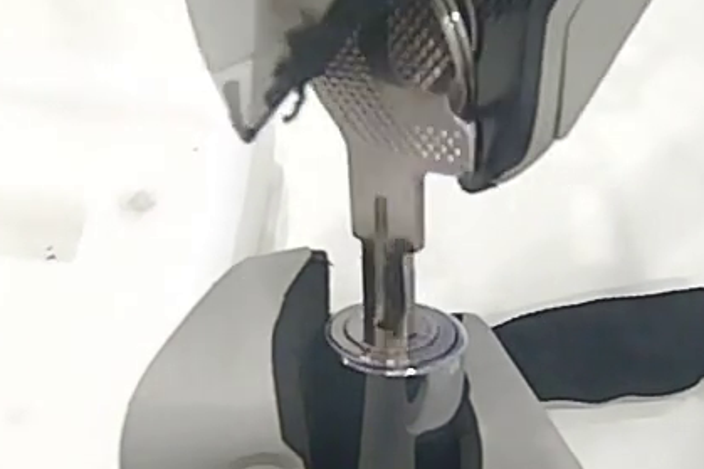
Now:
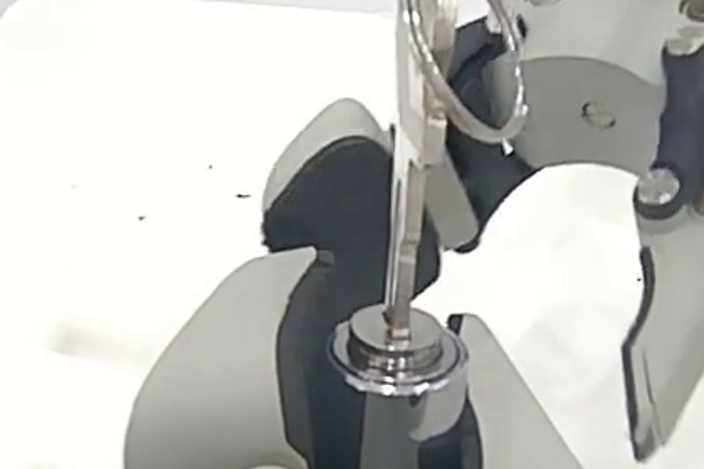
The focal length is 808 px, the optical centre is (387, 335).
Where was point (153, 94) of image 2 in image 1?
out of view
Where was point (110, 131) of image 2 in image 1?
out of view
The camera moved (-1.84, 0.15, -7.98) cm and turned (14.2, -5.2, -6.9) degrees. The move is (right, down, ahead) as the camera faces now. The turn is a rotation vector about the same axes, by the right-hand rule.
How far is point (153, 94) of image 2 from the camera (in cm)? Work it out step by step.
Match in image 1: out of view, so can't triangulate
Estimated depth ≈ 48.9 cm
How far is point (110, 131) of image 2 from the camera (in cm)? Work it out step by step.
Match in image 1: out of view, so can't triangulate
Estimated depth ≈ 46.7 cm
